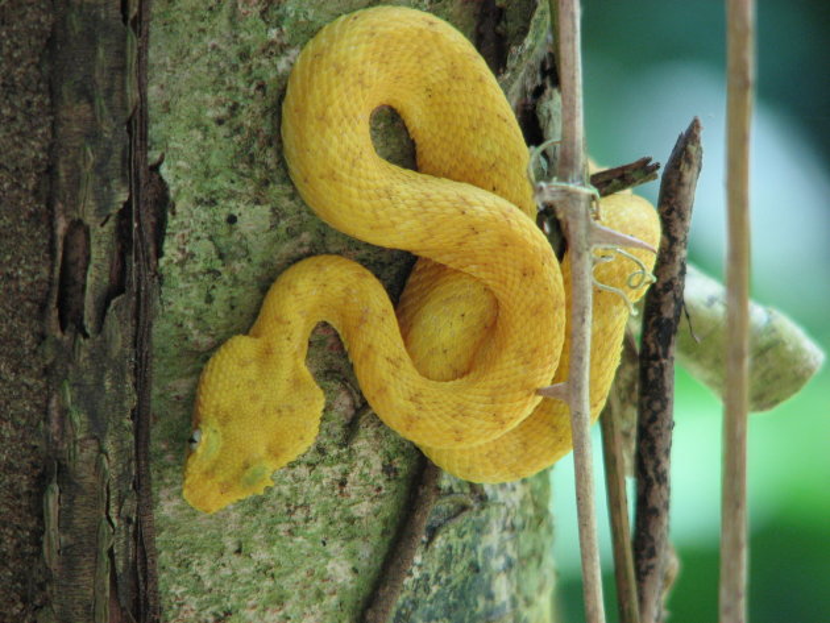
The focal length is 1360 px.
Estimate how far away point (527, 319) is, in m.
0.25
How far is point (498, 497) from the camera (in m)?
0.27
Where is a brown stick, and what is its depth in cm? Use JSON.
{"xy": [625, 177], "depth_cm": 27.2}
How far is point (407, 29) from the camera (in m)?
0.25
